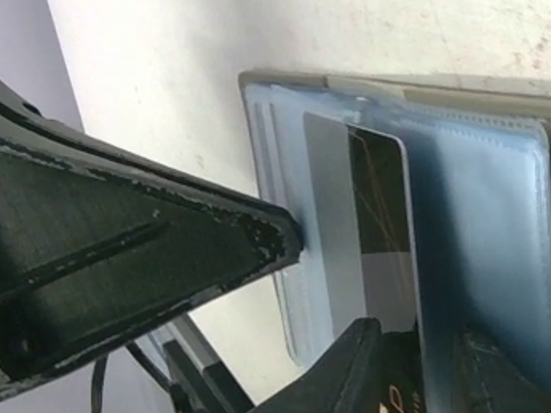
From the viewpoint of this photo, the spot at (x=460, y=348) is 12.7 cm away.
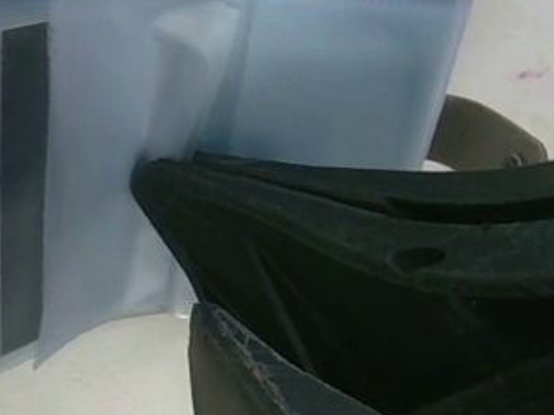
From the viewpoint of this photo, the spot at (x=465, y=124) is 24.4 cm away.
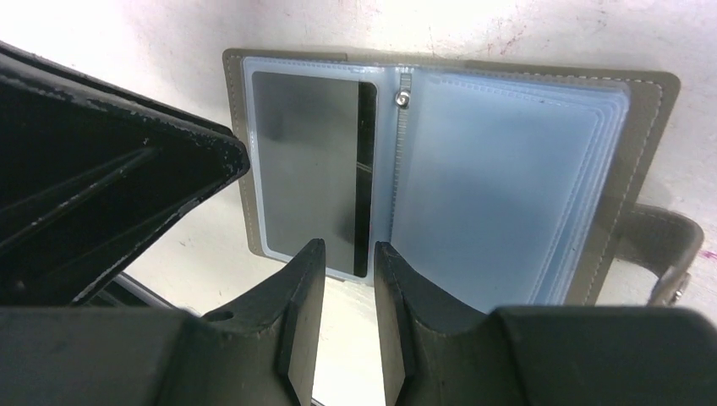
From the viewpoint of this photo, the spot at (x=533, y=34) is 11.3 cm away.
